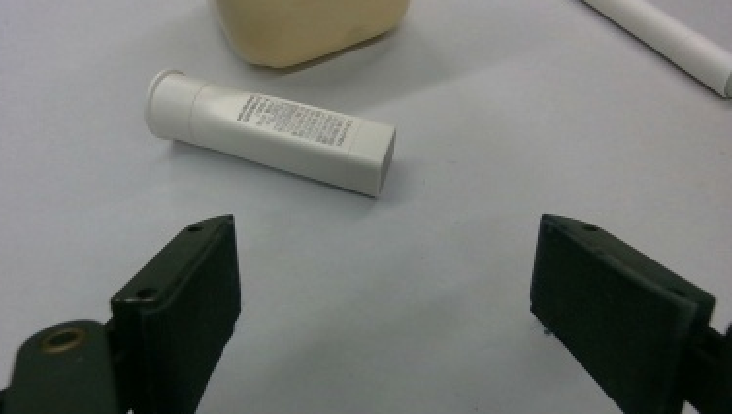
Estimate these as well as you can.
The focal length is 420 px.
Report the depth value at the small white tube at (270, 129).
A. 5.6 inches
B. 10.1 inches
A.

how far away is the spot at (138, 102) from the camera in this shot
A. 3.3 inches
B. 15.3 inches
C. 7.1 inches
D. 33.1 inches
C.

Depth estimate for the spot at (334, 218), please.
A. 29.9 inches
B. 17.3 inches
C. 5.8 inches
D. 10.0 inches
C.

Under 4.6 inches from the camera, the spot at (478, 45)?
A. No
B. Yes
A.

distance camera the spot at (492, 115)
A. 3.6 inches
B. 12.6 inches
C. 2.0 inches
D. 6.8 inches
D.

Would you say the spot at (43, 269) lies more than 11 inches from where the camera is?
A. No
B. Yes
A.

